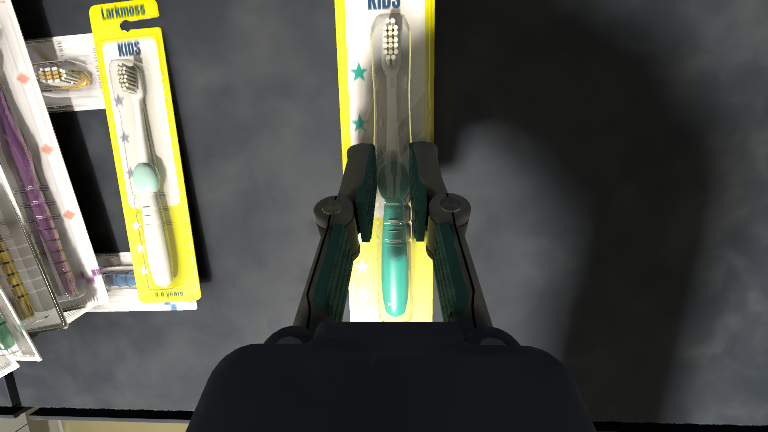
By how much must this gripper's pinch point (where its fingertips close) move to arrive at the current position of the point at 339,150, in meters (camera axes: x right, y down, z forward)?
(-0.036, -0.030, 0.068)

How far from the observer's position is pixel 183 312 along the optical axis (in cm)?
23.1

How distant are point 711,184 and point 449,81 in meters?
0.193

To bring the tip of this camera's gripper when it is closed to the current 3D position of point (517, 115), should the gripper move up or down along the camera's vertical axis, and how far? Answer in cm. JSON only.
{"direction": "up", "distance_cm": 5.2}

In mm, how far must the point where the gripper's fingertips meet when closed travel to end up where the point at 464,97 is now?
100

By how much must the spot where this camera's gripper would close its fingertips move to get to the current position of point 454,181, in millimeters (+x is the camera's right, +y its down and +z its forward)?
(46, -8, 67)

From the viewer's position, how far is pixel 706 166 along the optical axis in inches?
7.56

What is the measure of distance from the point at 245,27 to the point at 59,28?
0.441ft

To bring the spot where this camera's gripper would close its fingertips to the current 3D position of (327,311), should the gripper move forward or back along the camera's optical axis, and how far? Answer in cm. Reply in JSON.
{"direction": "back", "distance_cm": 5.3}

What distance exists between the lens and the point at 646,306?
0.690ft

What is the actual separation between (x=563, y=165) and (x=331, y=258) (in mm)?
185

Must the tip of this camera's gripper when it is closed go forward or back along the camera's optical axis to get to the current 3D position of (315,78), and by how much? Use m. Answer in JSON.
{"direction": "forward", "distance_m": 0.060}

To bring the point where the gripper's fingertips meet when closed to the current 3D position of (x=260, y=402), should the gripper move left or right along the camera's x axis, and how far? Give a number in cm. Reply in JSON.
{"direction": "left", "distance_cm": 2.5}

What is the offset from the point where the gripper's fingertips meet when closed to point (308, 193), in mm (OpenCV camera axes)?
(-60, 0, 74)

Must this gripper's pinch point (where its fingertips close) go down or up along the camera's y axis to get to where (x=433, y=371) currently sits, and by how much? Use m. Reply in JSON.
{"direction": "down", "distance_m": 0.045}

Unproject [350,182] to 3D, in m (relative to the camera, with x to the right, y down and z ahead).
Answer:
(-0.014, -0.014, 0.115)

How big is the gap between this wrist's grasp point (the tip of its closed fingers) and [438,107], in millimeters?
89

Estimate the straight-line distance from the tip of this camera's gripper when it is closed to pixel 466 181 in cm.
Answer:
8.7

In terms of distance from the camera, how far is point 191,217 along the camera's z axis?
0.217 metres

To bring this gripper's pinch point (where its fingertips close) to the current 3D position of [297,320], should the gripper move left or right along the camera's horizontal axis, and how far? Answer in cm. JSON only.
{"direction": "left", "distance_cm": 2.9}
